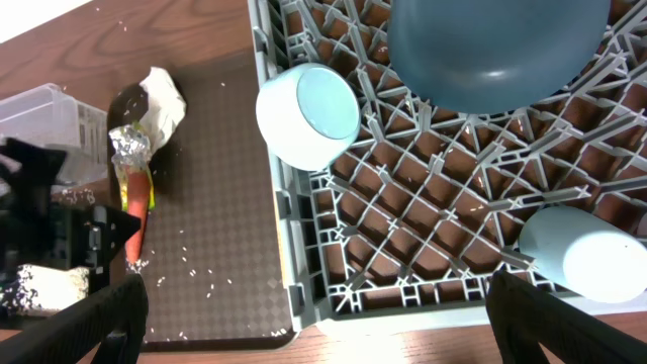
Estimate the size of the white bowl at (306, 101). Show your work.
Real span ≈ 10.2 cm
Edge pixels: (285, 72), (333, 160)
Span in the image = √((333 - 285)² + (160 - 72)²) = 100 px
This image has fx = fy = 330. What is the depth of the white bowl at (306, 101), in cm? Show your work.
Distance = focal length × real span / span in the image = 330 × 10.2 / 100 = 33.7 cm
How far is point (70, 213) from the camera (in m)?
0.33
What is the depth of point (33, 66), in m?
0.62
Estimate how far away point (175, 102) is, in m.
0.50
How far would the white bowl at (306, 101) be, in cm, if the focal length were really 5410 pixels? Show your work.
Distance = focal length × real span / span in the image = 5410 × 10.2 / 100 = 551.8 cm
